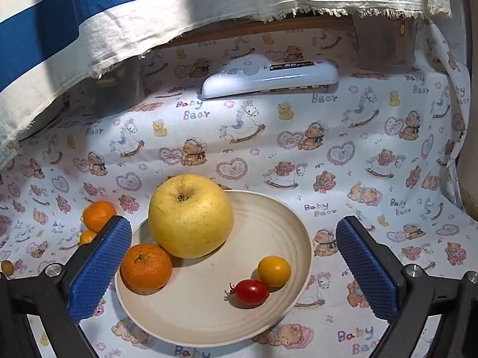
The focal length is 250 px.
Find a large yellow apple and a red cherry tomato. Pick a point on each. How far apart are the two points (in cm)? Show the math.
Large yellow apple: pixel (191, 215), depth ≈ 20.8 cm
Red cherry tomato: pixel (249, 292), depth ≈ 17.7 cm
Gap across the image ≈ 7.7 cm
Depth gap = 20.8 - 17.7 = 3.1 cm
Straight-line distance = √(gap across the image² + depth gap²) = √(7.7² + 3.1²) = 8.3 cm
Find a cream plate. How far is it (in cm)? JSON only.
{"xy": [286, 293], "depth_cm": 18.2}
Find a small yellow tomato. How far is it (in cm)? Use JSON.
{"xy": [274, 271], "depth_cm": 18.9}
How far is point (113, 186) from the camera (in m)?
0.300
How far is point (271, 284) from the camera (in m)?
0.188
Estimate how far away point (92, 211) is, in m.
0.286
